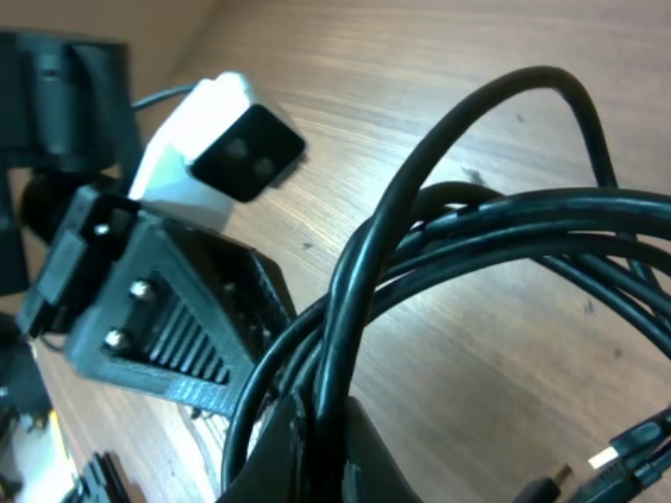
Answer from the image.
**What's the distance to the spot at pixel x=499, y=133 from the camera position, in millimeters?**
394

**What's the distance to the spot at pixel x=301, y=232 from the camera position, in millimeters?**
480

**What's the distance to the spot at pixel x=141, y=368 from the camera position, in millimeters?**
160

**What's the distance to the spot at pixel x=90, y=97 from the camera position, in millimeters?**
200

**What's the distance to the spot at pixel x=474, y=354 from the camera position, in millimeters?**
343

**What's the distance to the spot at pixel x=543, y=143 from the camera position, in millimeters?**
370

